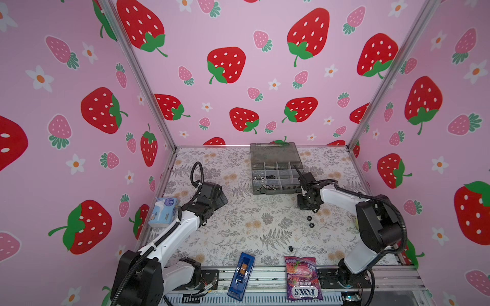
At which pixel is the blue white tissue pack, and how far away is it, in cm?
(162, 213), 86.7 cm
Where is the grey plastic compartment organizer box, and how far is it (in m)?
(276, 167), 1.123 m
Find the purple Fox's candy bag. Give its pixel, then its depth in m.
(302, 278), 0.735 m
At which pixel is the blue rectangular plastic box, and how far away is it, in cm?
(244, 268), 71.4 cm
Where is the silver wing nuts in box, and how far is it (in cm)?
(268, 188), 102.0 cm
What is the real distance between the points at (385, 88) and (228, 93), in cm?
79.2
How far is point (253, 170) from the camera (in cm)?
110.9
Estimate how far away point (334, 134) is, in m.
1.208
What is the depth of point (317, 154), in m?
1.201
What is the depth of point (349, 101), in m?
1.025
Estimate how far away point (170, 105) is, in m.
1.038
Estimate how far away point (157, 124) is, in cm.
108.1
